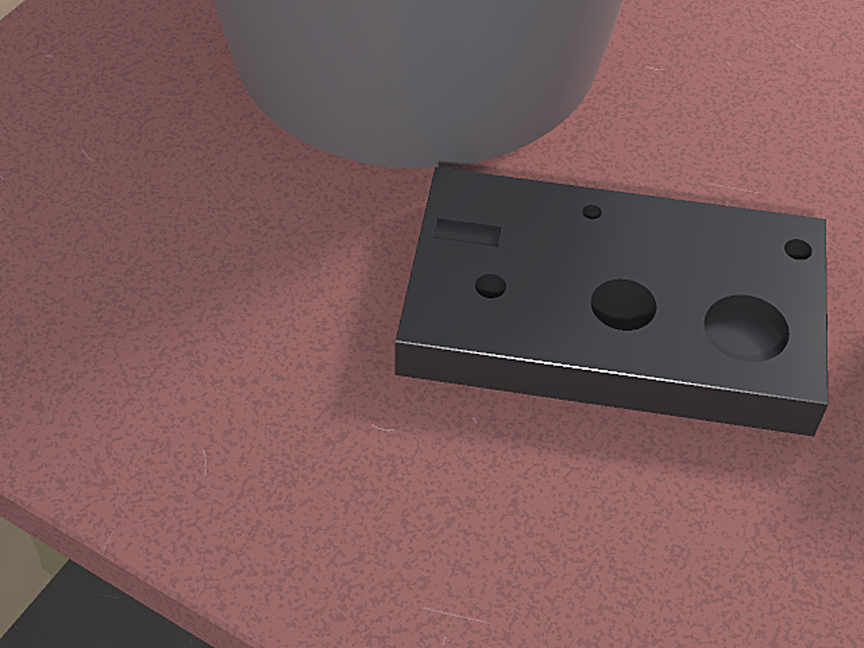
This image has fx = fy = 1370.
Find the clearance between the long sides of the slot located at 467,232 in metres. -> 0.012
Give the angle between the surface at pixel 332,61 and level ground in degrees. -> 83
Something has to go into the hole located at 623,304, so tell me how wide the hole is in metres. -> 0.029
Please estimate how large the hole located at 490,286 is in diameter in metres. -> 0.014
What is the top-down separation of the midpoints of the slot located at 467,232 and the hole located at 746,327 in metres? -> 0.131
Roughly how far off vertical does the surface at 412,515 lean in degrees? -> 90
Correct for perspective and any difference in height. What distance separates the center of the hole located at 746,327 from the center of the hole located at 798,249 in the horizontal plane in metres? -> 0.054
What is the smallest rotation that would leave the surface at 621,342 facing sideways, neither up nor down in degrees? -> 90
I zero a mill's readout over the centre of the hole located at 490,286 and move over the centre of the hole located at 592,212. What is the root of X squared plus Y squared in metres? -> 0.065
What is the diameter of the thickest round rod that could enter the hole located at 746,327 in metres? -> 0.037
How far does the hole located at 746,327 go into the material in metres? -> 0.011
